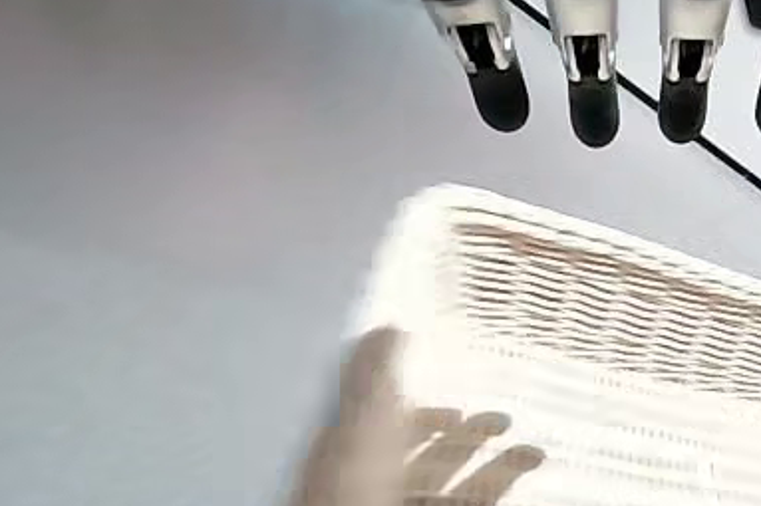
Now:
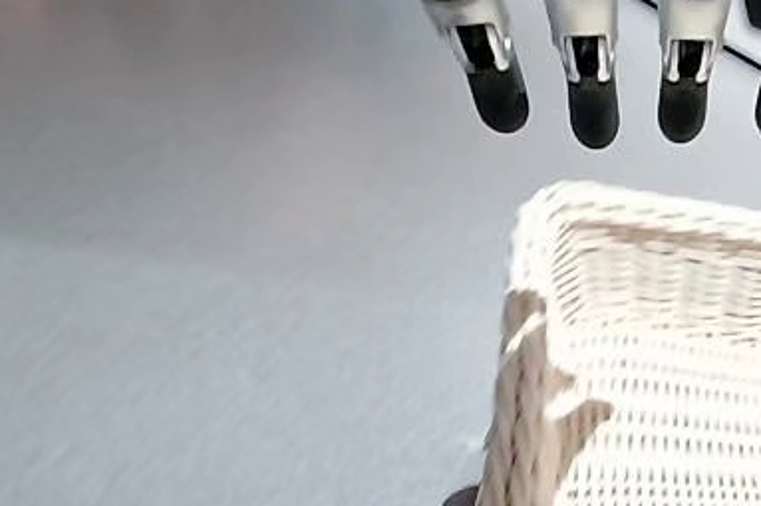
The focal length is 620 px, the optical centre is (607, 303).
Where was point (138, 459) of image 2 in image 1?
out of view
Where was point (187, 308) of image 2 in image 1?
[56, 300]
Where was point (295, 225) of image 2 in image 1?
[199, 229]
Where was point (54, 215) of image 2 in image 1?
out of view
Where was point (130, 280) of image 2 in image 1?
out of view
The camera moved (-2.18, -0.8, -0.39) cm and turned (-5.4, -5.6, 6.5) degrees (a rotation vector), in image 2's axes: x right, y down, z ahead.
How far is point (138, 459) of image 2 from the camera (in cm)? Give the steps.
In image 1: out of view, so can't triangulate
Depth: about 38.6 cm
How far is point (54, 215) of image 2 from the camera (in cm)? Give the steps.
In image 1: out of view, so can't triangulate
Depth: about 50.4 cm
